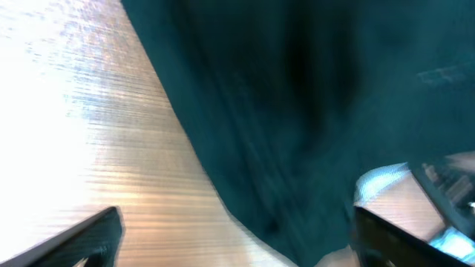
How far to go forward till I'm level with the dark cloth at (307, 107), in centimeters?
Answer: About 8 centimeters.
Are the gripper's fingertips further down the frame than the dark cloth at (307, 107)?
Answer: Yes.
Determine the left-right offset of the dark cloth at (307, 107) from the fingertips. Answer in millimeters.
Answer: Right 47 millimeters.
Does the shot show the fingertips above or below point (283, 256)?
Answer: Above.
